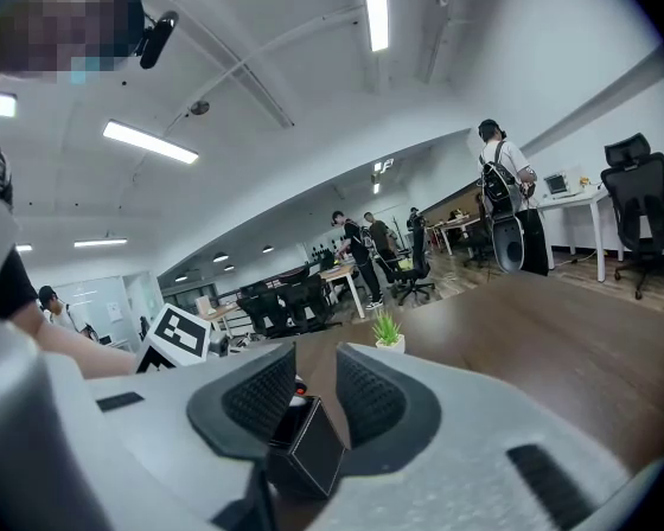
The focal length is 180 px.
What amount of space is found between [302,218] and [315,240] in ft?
2.436

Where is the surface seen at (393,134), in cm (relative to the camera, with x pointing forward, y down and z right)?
(232.8, -201.4, 99.4)

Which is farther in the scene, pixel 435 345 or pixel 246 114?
pixel 246 114

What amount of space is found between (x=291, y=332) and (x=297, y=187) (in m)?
2.317

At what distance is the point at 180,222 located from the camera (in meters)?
3.507

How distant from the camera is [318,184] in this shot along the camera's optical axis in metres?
2.726

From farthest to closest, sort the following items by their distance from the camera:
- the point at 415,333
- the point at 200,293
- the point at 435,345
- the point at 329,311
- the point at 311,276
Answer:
1. the point at 200,293
2. the point at 329,311
3. the point at 311,276
4. the point at 415,333
5. the point at 435,345

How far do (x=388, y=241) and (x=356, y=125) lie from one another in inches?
84.25

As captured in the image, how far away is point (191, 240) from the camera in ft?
11.571

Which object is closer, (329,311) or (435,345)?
(435,345)

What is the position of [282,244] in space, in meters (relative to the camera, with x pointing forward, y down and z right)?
(5.124, -0.612, -1.456)

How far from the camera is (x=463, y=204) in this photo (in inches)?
142.25

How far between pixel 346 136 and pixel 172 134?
2842mm

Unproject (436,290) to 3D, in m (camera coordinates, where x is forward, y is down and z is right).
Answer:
(2.576, 0.404, 1.614)

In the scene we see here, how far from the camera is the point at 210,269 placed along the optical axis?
14.921 feet

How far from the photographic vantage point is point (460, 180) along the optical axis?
3270mm

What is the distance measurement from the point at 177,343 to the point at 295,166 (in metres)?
3.191

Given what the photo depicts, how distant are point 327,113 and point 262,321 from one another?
3.483 metres

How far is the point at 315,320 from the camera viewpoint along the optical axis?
2.136 m

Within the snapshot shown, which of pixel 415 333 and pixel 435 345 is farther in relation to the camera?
pixel 415 333

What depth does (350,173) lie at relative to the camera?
272.2 centimetres

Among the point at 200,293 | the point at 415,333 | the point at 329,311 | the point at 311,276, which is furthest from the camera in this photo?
the point at 200,293

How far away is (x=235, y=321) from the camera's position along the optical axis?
395.5 centimetres
